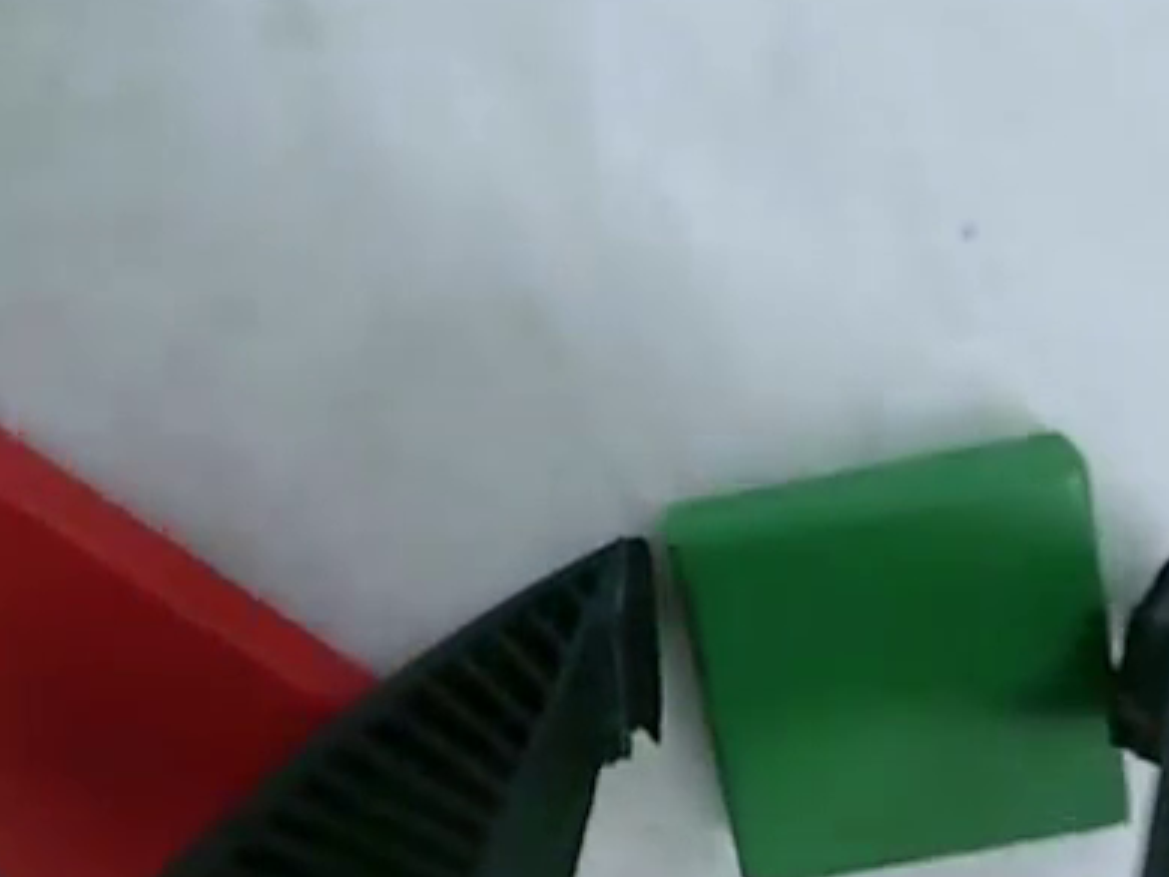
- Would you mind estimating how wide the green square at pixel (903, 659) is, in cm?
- Around 3.5 centimetres.
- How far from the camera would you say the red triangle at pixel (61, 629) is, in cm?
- Around 11.5 centimetres.
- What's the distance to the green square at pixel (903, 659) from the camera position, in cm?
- Around 11.6 centimetres.
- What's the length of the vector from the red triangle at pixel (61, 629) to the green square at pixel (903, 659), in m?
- Around 0.071 metres.
